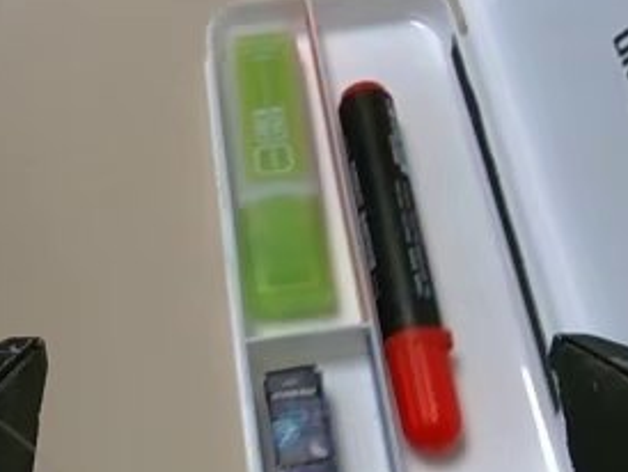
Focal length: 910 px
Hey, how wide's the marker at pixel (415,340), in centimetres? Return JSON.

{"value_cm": 1.7}

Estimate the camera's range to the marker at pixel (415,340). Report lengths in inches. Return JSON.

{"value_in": 9.9}

